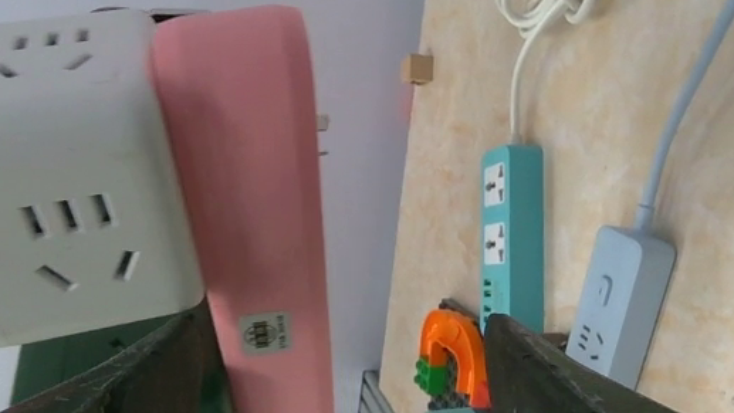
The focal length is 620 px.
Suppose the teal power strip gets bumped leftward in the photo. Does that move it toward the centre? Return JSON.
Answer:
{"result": "yes"}
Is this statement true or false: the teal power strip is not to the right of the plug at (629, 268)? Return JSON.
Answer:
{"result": "true"}
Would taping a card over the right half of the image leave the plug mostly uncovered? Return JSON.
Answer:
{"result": "no"}
